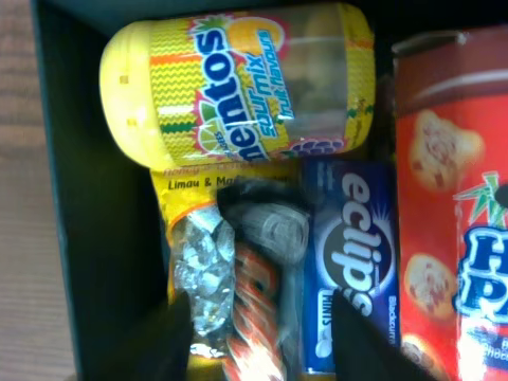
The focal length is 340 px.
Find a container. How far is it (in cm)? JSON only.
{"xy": [241, 86], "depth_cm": 11.4}
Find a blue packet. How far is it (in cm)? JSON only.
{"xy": [351, 252], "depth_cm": 12.4}
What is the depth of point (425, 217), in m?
0.105
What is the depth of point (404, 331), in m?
0.118
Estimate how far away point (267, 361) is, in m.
0.131
